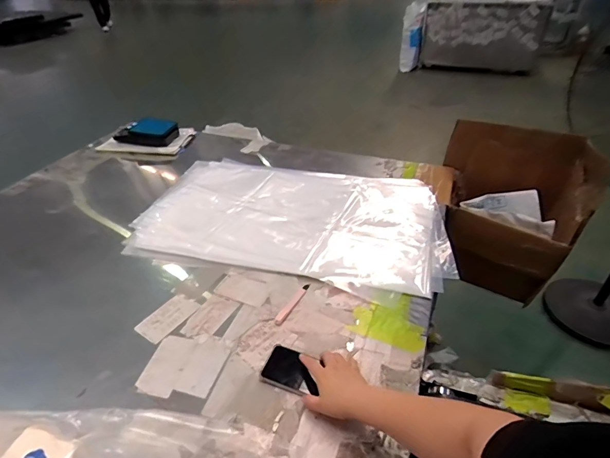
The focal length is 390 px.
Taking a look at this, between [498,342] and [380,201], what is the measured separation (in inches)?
37.89

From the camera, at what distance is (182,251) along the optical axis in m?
1.002

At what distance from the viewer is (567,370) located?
1.609 metres

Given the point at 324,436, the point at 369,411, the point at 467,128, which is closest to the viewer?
the point at 369,411

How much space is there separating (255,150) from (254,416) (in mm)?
1017

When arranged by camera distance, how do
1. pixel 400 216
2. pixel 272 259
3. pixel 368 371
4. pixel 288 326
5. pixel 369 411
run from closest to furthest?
pixel 369 411, pixel 368 371, pixel 288 326, pixel 272 259, pixel 400 216

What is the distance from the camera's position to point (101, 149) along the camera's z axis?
4.906 feet

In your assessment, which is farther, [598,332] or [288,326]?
[598,332]

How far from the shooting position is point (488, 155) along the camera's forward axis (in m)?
1.339

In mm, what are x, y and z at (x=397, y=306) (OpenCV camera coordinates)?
(203, 170, 855)

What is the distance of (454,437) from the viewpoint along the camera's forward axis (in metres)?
0.468

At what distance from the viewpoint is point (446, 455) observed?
0.472 m

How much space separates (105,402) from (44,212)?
715 mm

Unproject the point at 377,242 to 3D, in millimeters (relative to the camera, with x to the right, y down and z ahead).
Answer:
(188, 34, 1006)

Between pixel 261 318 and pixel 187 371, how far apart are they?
0.581 feet

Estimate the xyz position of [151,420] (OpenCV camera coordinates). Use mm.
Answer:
(-251, 314, 641)

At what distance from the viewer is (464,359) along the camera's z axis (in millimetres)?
1661

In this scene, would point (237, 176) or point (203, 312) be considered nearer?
point (203, 312)

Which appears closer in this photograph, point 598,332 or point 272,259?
point 272,259

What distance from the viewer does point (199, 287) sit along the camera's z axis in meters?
0.928

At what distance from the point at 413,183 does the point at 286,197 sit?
0.398 metres

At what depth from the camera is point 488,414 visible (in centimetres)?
45.6

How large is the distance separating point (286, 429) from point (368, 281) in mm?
379
